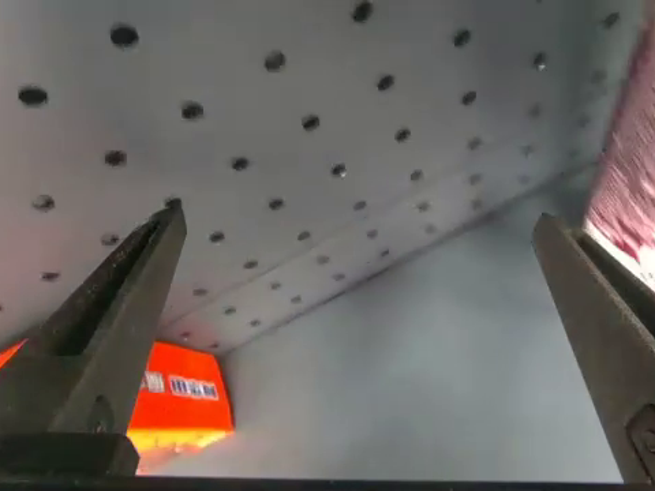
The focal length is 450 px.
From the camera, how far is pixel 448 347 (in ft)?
0.688

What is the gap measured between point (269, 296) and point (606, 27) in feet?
0.542

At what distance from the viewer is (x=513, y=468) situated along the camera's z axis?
0.183 m

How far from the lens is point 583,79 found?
16.3 centimetres

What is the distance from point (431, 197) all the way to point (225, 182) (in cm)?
9.2

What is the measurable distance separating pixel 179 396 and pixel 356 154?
133 mm

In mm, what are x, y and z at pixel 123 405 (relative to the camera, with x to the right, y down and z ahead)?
(-41, 32, 89)

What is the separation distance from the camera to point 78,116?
0.107 metres

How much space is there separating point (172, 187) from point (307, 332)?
12.2 centimetres

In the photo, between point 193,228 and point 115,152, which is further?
point 193,228

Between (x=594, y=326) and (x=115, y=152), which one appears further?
(x=115, y=152)

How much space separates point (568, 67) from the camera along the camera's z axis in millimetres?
155

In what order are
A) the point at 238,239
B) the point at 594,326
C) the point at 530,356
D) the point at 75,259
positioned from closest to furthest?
1. the point at 594,326
2. the point at 75,259
3. the point at 238,239
4. the point at 530,356

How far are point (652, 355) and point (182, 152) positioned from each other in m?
0.119

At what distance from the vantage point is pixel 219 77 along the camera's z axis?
0.367ft

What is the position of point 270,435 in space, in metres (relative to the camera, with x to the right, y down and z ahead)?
(-0.028, 0.094, 0.220)

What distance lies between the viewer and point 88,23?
9.1cm

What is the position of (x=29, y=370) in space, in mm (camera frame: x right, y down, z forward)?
(-50, 21, 74)

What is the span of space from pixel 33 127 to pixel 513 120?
0.508 ft

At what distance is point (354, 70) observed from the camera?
0.125m

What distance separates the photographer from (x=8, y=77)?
94 mm

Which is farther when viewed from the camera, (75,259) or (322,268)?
(322,268)

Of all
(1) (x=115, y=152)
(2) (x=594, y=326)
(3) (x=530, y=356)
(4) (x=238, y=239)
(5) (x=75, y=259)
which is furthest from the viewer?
(3) (x=530, y=356)
